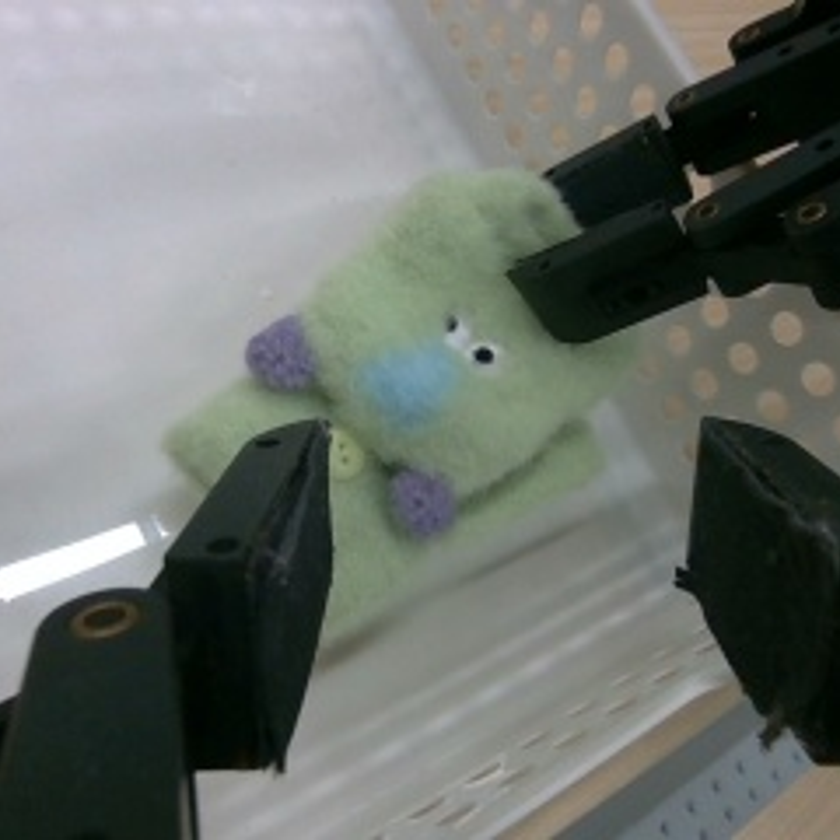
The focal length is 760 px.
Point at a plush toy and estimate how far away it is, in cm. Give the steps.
Pixel: (414, 358)
Edge pixels: (322, 277), (531, 509)
Size in pixels = sqrt((531 - 322)^2 + (509 - 277)^2) = 312 px
Actual size ≈ 7.6 cm
Depth = focal length * actual size / size in pixels = 760 * 7.6 / 312 = 18.5 cm
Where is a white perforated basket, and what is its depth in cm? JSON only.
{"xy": [43, 187], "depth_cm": 21.0}
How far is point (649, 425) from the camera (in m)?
0.24
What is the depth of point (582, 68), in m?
0.23
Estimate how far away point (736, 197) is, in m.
0.15
